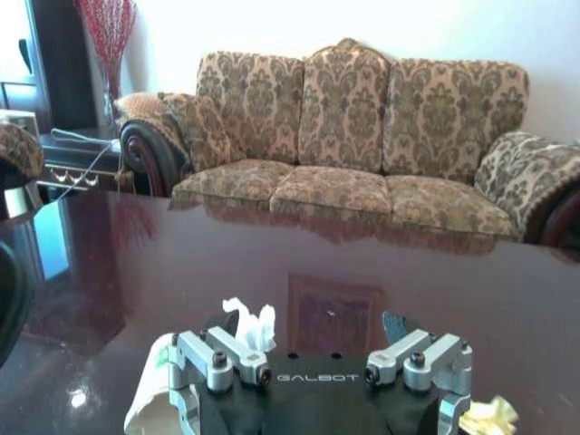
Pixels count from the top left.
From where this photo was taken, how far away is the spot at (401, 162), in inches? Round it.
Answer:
69in.
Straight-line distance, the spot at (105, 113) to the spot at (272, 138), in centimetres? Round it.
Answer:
140cm.
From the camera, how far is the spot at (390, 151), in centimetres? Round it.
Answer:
178cm.
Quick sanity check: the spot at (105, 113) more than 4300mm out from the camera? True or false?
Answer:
False.
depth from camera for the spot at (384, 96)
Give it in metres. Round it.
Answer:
1.79m.
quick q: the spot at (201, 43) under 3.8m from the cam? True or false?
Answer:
True.
